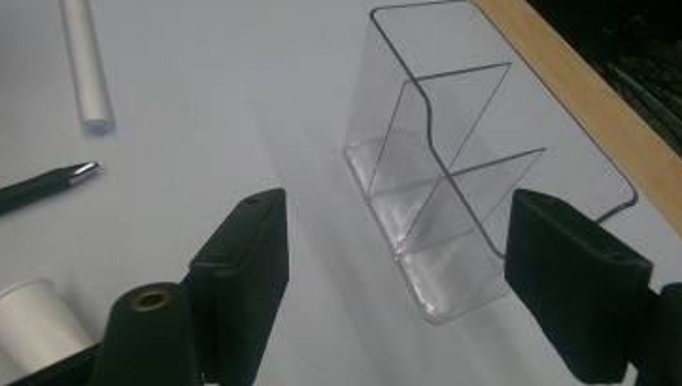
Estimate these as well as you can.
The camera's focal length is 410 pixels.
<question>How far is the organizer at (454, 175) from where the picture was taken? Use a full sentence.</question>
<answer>The organizer at (454, 175) lies at roughly 16.9 centimetres from the camera.</answer>
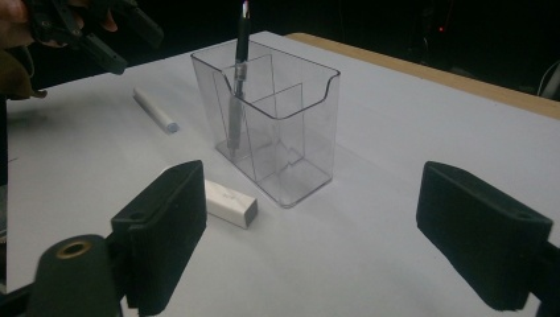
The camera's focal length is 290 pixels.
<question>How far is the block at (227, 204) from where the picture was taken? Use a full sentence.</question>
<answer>The block at (227, 204) lies at roughly 21.9 centimetres from the camera.</answer>
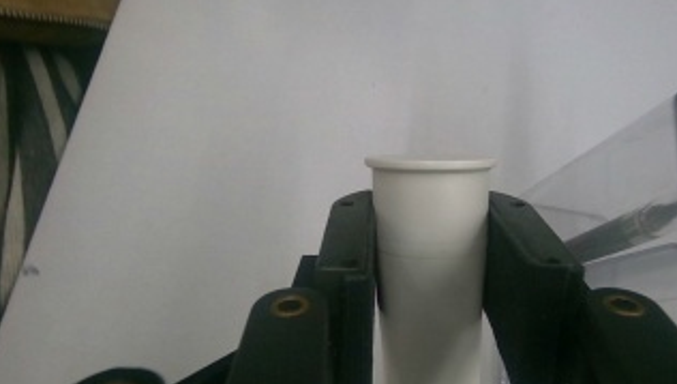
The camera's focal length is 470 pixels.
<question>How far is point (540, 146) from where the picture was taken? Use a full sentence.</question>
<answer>Point (540, 146) lies at roughly 22.7 centimetres from the camera.</answer>
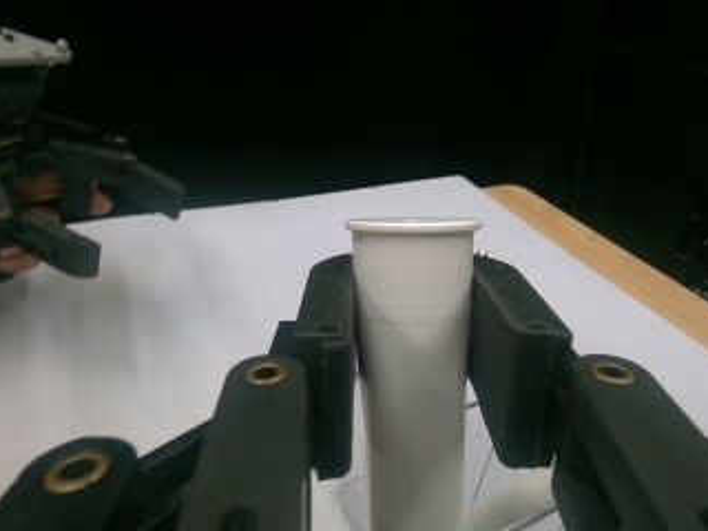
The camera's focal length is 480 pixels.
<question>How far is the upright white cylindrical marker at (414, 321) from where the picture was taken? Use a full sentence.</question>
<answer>The upright white cylindrical marker at (414, 321) lies at roughly 8.9 centimetres from the camera.</answer>
